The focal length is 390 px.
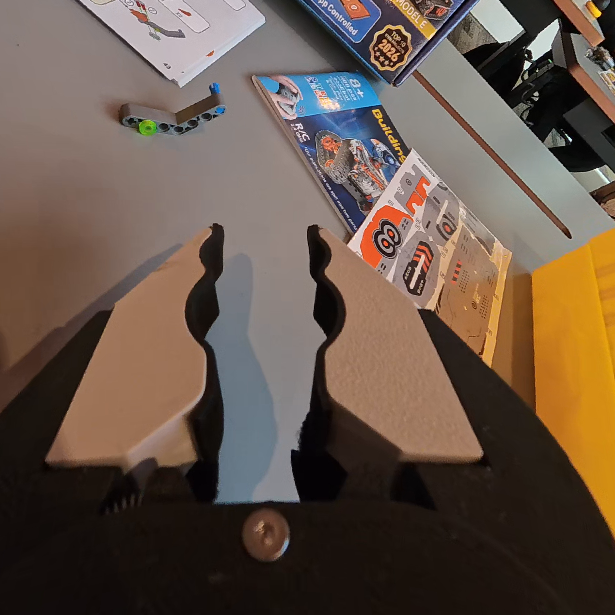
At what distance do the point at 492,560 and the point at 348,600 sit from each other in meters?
0.019

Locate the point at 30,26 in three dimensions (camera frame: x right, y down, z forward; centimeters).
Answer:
(-13.0, -13.2, 15.7)

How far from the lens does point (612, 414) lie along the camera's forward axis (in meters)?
0.252

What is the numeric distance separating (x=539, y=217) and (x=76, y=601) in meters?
0.501

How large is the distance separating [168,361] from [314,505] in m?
0.040

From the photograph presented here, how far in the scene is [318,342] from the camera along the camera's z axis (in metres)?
0.201

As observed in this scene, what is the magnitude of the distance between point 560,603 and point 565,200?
1.914ft

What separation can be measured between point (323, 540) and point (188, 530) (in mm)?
17

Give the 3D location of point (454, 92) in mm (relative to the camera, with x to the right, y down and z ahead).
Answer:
(166, -249, 439)

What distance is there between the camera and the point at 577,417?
268 mm

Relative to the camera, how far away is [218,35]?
0.229 m

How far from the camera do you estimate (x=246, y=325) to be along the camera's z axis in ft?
0.586

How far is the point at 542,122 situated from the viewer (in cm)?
182.0

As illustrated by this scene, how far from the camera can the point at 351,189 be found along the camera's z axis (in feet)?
0.846

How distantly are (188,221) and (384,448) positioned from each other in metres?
0.143

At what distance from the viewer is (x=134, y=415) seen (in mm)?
69

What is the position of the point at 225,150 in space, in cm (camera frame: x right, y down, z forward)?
(-4.6, -8.8, 20.4)

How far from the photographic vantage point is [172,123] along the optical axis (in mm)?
179
